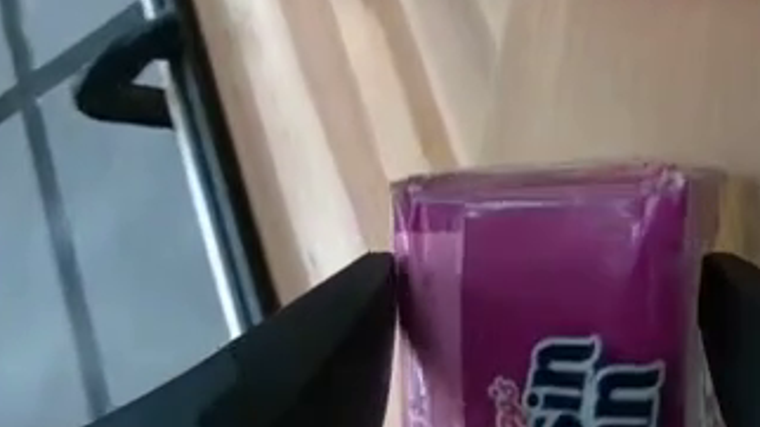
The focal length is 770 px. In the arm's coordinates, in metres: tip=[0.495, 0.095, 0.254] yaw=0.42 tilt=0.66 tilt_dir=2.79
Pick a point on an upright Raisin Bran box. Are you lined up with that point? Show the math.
Upright Raisin Bran box: pixel (555, 376)
Spot straight below the gripper: (559, 291)
Error right in the image ≈ 0.007 m
Error up in the image ≈ -0.010 m
Image right, in the arm's axes = (cos(yaw), sin(yaw)) = (cos(0.42), sin(0.42)) = (0.913, 0.408)
Image up, in the arm's axes = (-sin(yaw), cos(yaw)) = (-0.408, 0.913)
Move = error right * image right + error up * image up = 0.007 * (0.913, 0.408) + (-0.010) * (-0.408, 0.913) = (0.010, -0.006) m
Goal = tip + move = (0.495, 0.095) + (0.010, -0.006) = (0.505, 0.089) m
Distance to move = sqrt(0.010^2 + (-0.006)^2) = 0.012 m
Lined up (within 0.02 m)? 0.012 < 0.02, so yes
